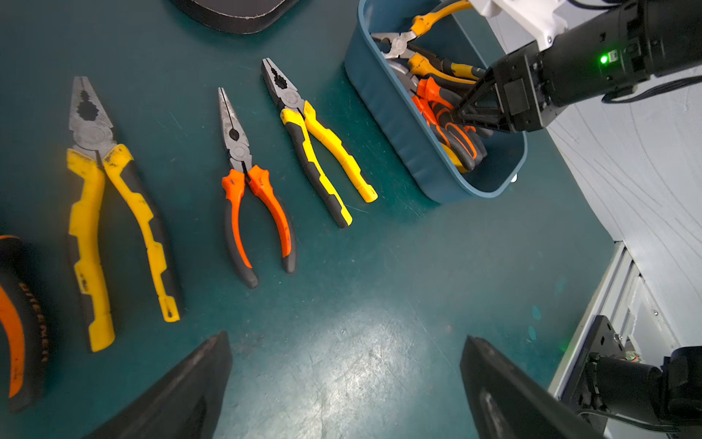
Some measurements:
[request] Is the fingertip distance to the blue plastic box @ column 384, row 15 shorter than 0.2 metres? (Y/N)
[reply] N
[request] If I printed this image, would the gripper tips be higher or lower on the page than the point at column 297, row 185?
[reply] lower
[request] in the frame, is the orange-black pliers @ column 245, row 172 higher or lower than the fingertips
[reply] higher
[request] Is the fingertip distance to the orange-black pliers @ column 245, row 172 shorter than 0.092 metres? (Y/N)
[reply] N
